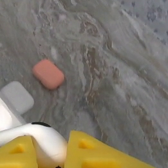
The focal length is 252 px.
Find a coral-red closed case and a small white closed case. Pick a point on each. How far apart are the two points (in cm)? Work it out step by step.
Coral-red closed case: at (48, 73), depth ≈ 47.6 cm
Small white closed case: at (18, 95), depth ≈ 43.5 cm
Gap in the image plane ≈ 6.3 cm
Depth gap = 47.6 − 43.5 = 4.1 cm
Straight-line distance = √(gap in the image plane² + depth gap²) = √(6.3² + 4.1²) = 7.5 cm
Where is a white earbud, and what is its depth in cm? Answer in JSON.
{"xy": [37, 142], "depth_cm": 8.8}
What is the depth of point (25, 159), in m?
0.07
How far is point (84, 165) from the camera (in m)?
0.07
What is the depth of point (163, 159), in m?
0.44
